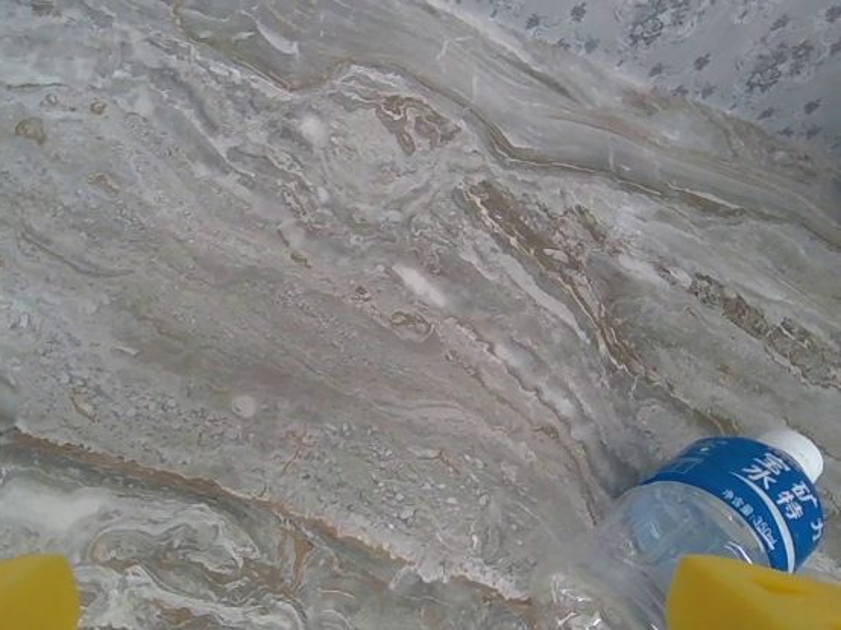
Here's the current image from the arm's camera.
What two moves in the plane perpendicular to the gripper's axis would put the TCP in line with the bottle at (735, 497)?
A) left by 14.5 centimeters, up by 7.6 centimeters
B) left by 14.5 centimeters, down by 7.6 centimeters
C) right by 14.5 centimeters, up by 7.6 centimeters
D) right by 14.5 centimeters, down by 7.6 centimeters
D)
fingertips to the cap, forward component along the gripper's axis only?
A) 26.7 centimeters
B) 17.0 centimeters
B)
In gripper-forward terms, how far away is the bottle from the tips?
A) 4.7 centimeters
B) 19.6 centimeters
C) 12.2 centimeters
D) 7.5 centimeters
C)
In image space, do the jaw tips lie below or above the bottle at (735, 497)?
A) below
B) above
A)
